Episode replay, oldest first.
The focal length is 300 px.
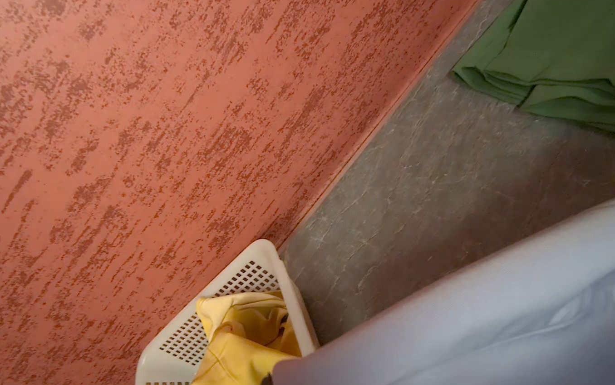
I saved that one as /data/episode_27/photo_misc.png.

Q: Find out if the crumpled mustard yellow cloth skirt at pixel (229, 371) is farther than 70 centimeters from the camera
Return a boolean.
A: false
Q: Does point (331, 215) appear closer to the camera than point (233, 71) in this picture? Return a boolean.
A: false
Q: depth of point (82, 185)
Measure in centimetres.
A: 37.7 centimeters
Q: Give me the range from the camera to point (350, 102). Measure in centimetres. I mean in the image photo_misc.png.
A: 54.0 centimeters
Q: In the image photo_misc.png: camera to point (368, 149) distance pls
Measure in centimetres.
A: 55.3 centimeters
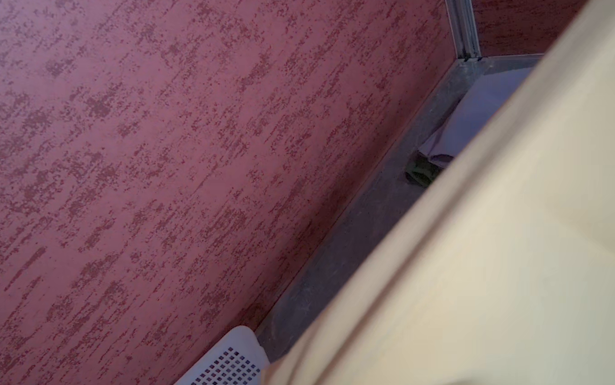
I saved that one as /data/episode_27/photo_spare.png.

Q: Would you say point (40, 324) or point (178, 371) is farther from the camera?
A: point (178, 371)
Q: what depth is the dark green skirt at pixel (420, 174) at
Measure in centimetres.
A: 59.0 centimeters
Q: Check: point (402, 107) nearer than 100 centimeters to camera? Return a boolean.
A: true
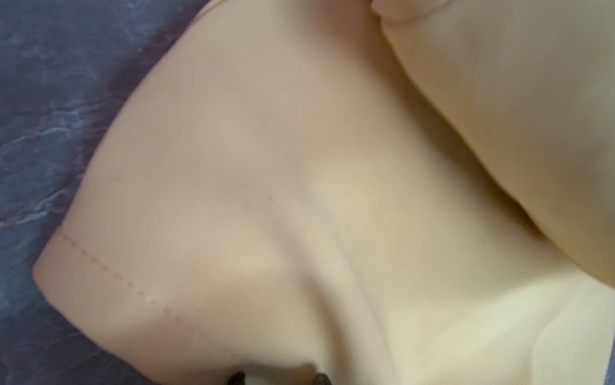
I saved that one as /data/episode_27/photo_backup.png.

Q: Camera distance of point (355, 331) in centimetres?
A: 10.0 centimeters
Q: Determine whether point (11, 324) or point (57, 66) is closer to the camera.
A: point (11, 324)
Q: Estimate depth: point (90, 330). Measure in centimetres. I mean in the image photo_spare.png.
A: 40.4 centimeters
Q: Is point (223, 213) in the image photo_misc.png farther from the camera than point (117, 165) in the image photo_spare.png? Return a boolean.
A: true
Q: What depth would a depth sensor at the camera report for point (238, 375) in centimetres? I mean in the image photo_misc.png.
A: 29.5 centimeters
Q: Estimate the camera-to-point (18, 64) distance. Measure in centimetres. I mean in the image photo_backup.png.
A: 9.1 centimeters
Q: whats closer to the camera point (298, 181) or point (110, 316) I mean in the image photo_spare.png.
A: point (110, 316)
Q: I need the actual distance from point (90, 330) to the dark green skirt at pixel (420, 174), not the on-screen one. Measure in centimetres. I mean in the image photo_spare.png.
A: 59.3 centimeters
